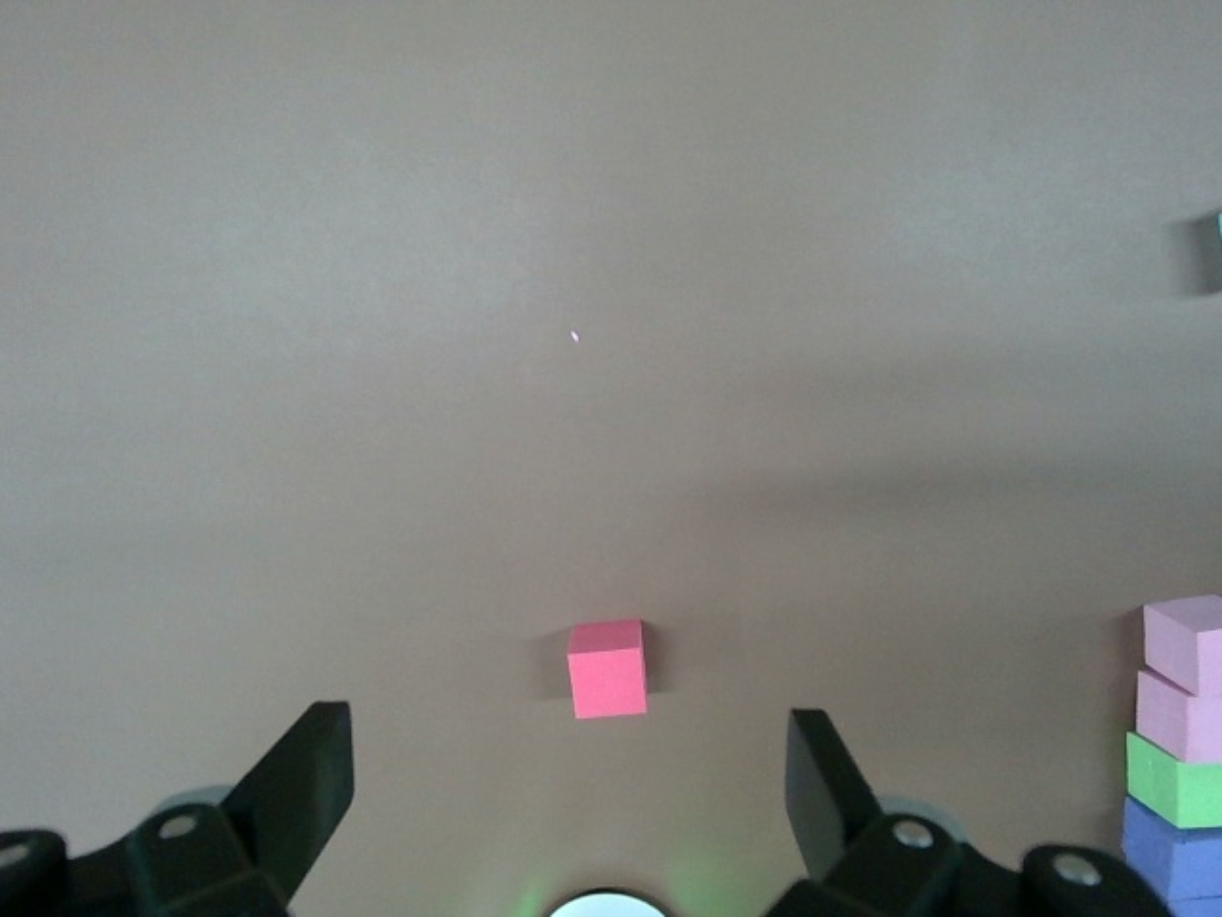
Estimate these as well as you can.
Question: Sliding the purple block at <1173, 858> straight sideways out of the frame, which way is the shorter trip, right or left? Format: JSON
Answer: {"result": "right"}

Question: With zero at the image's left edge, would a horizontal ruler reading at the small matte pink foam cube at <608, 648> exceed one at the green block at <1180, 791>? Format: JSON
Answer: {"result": "no"}

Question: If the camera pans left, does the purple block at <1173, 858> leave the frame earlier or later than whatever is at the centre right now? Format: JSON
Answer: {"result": "earlier"}

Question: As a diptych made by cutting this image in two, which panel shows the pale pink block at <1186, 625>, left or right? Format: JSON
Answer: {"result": "right"}

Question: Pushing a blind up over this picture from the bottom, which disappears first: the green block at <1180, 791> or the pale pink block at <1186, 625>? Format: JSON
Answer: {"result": "the green block"}

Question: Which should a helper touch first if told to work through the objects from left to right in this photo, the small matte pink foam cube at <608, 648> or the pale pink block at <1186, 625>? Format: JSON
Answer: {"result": "the small matte pink foam cube"}

